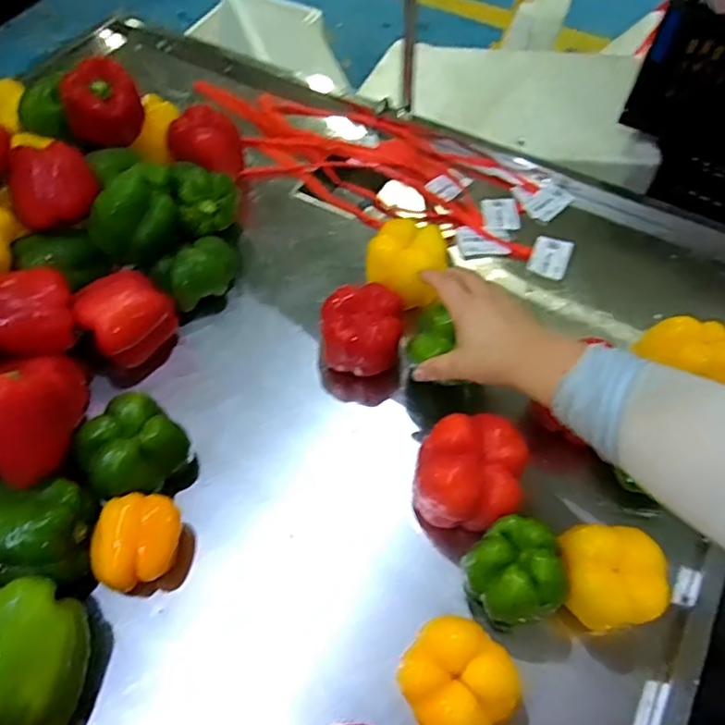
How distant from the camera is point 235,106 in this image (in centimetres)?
89.3

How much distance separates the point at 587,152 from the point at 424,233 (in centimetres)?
77.2

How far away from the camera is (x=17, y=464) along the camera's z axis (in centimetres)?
48.0

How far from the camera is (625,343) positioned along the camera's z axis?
64.6 centimetres

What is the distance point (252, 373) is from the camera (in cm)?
65.0

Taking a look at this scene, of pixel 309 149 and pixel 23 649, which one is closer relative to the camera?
pixel 23 649

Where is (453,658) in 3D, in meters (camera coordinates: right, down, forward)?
(0.067, 0.218, 0.435)

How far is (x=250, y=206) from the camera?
30.90 inches

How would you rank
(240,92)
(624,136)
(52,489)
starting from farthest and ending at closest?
(624,136)
(240,92)
(52,489)

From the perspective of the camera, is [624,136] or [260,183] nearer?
[260,183]

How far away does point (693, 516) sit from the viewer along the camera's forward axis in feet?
1.19

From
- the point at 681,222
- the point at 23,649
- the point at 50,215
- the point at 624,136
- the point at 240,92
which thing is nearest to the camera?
the point at 23,649

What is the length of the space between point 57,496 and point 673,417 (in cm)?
47.2

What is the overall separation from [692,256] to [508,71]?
690 millimetres

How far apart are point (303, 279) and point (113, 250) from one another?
0.21 meters

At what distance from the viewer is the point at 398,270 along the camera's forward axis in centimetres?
63.7

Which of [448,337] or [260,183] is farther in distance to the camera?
[260,183]

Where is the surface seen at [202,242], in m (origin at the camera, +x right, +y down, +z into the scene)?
(-0.188, -0.141, 0.696)

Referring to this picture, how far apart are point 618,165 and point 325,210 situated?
67.8cm

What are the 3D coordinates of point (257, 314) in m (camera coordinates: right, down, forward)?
(-0.120, -0.054, 0.675)

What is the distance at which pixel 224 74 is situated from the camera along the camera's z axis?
93.2 centimetres

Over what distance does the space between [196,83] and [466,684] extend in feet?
2.90

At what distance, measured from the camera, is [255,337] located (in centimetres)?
66.3
